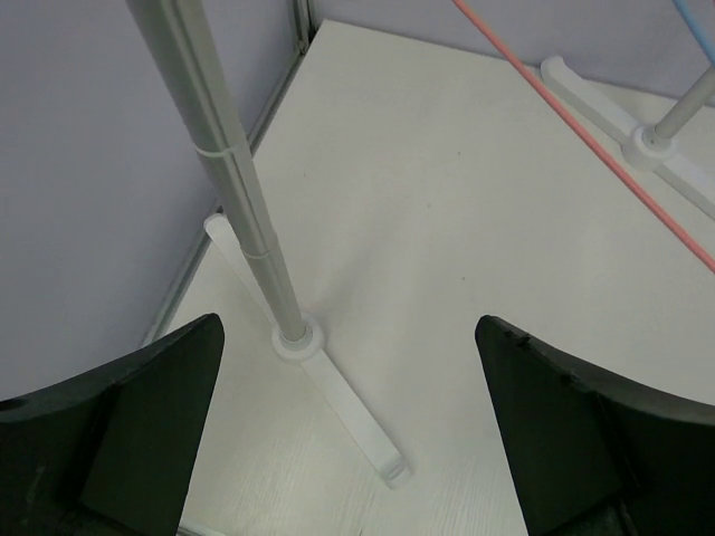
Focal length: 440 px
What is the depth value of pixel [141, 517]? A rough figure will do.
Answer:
9 cm.
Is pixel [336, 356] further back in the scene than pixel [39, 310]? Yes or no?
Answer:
Yes.
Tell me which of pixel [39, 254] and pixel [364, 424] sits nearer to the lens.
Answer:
Pixel [39, 254].
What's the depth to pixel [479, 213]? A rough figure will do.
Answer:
56 cm.
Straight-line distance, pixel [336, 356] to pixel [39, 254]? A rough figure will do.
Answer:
30 cm.
